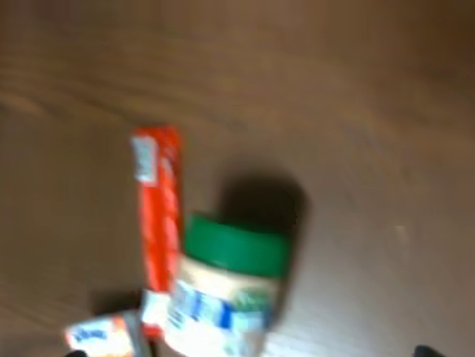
What would the green lid measure tip to tip?
=> 6 cm.
Determine whether the green lid is narrower than 1 cm. Yes or no?
=> No.
